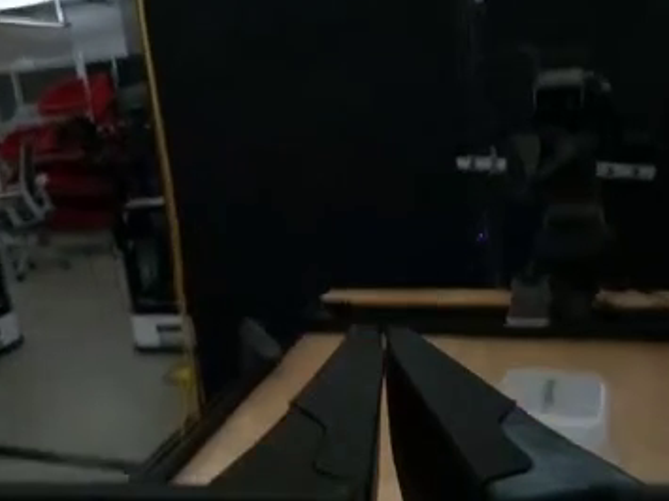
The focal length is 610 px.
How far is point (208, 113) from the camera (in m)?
1.491
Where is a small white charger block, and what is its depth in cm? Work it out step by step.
Location: (556, 394)
Opposite edges: (519, 369), (608, 422)
Apparent span = √((608 − 519)² + (422 − 369)²) = 104 px
Real span ≈ 6.3 cm
Distance = focal length × real span ÷ apparent span = 610 × 6.3 ÷ 104 = 37.0 cm
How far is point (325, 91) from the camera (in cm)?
139.0
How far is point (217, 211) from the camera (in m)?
1.551
